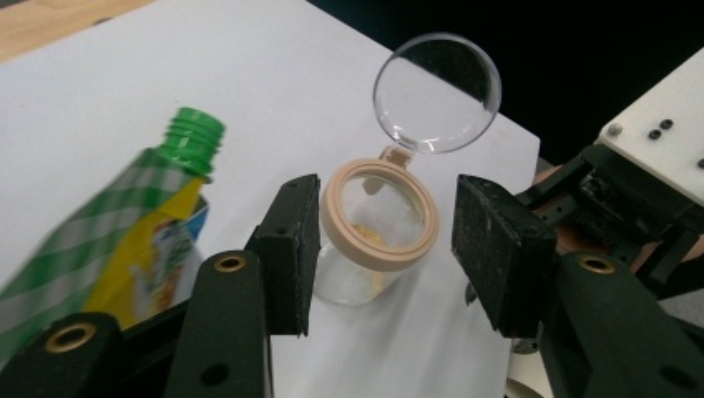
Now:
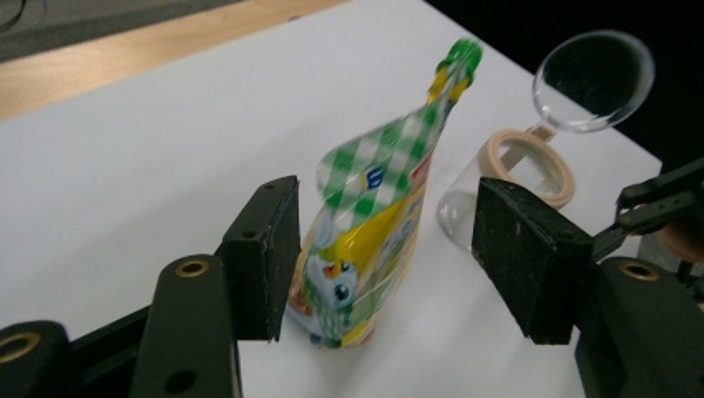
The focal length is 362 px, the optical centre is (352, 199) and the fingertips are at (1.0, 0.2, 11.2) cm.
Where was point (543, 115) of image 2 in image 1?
[394, 137]
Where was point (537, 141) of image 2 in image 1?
[394, 168]
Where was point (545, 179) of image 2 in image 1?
[410, 210]
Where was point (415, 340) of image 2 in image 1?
out of view
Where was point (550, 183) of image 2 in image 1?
[415, 215]
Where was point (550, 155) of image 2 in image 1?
[410, 183]
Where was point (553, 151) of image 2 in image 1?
[413, 178]
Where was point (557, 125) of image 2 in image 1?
[412, 145]
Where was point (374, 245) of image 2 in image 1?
out of view
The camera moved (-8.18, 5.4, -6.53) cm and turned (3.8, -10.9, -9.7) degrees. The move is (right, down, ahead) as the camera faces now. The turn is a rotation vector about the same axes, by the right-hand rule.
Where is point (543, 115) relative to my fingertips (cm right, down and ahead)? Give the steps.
Match in image 1: (394, 137)
Lens distortion: small
Without the rotation = (394, 137) rotated by (-3.8, 10.9, 9.7) degrees = (474, 173)
Parallax in x = 474 − 543 = -69 px
Pixels from centre = 474 − 352 = 122 px
Depth = (focal length × move right − pixels from centre × move ahead) ÷ parallax = (362 × (-8.18) − 122 × (-6.53)) ÷ (-69) = (-2961.16 − (-796.66)) ÷ (-69) = -2164.5 ÷ (-69) = 31.4 cm
Right of the camera ≈ 16.8 cm
Down from the camera ≈ -7.3 cm
From the fingertips = (right, down, depth) − fingertips = (16.8, -7.3, 31.4) − (1.0, 0.2, 11.2) = (15.8, -7.5, 20.2) cm
Would the fingertips close on that exact spot? no
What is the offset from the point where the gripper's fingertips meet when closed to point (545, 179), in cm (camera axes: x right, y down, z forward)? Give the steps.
Match in image 1: (410, 210)
Lens distortion: small
Without the rotation = (410, 210) rotated by (-3.8, 10.9, 9.7) degrees = (479, 251)
Parallax in y = 251 − 179 = 72 px
Pixels from centre = 251 − 199 = 52 px
Depth = (focal length × move down − pixels from centre × move ahead) ÷ parallax = (362 × 5.4 − 52 × (-6.53)) ÷ 72 = (1954.8 − (-339.56)) ÷ 72 = 2294.36 ÷ 72 = 31.9 cm
Right of the camera ≈ 17.2 cm
Down from the camera ≈ -1.7 cm
From the fingertips = (right, down, depth) − fingertips = (17.2, -1.7, 31.9) − (1.0, 0.2, 11.2) = (16.2, -1.9, 20.7) cm
Would the fingertips close on that exact spot? no
